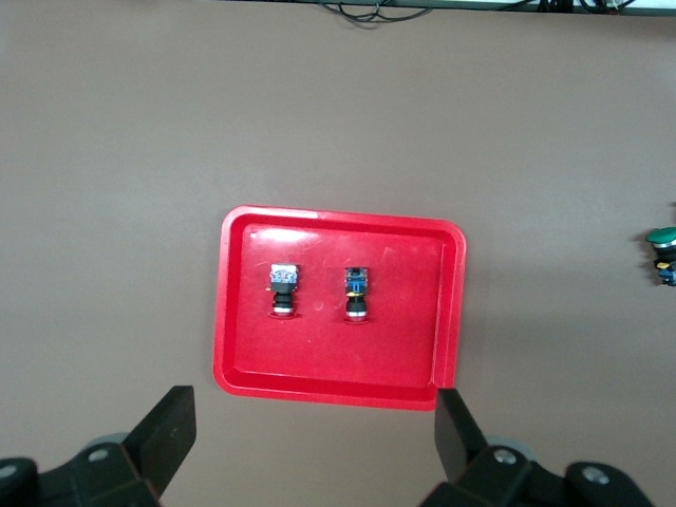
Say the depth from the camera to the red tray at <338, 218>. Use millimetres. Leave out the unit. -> 557
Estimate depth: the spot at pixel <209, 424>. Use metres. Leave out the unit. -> 0.599
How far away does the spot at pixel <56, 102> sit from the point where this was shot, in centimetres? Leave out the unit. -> 57.7
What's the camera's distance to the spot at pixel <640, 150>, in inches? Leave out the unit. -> 22.7
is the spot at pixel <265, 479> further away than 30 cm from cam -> Yes
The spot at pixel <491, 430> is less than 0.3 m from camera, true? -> No
